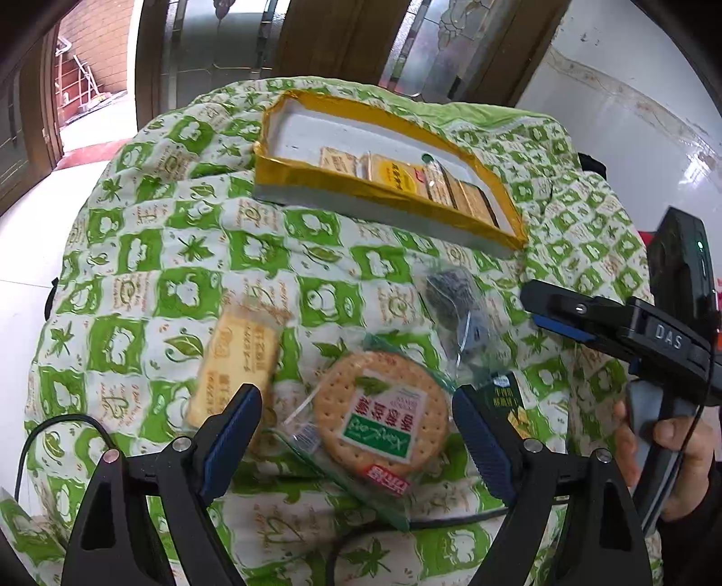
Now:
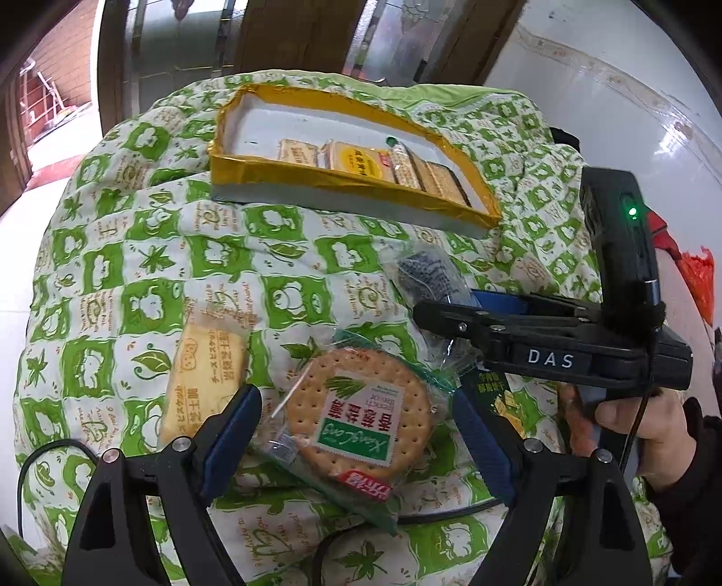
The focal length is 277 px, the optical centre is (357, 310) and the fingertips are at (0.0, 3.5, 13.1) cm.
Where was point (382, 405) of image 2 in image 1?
[405, 407]
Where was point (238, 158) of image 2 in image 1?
[283, 161]
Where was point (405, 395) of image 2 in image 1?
[427, 399]
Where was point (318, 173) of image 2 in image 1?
[358, 183]
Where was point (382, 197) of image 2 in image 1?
[416, 212]
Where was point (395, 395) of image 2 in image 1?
[418, 399]
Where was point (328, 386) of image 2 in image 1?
[356, 384]
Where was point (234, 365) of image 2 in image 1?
[267, 357]
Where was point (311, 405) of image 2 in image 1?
[339, 401]
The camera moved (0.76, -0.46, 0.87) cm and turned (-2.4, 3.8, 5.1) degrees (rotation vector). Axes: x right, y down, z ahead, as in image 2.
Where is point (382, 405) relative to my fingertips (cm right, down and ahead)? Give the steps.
Match in image 1: (405, 407)
Lens distortion: small
Corrected for the turn = (405, 407) rotated by (2.4, -3.8, -5.1) degrees = (393, 390)
Shift in y = 390 - 405 = -15 px
Pixels from centre = 390 - 310 = 80 px
Depth = (focal length * move down - pixels from centre * move ahead) / shift = (277 * (-0.46) - 80 * 0.87) / (-15) = (-127.42 - 69.6) / (-15) = -197.02 / (-15) = 13.1 cm
Right of the camera: about 1.2 cm
Down from the camera: about 4.7 cm
From the fingertips = (right, down, depth) - fingertips = (1.2, 4.7, 13.1) - (0.0, 3.5, 13.1) = (1.2, 1.2, 0.0) cm
Is that point where the fingertips would close? maybe
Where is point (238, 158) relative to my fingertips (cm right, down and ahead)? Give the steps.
Match in image 1: (283, 161)
Lens distortion: too large to triangulate
Depth by eye: about 15.7 cm
Right of the camera: about -8.1 cm
Down from the camera: about -10.5 cm
From the fingertips = (right, down, depth) - fingertips = (-8.1, -10.5, 15.7) - (0.0, 3.5, 13.1) = (-8.1, -14.0, 2.6) cm
Is that point where the fingertips would close? no
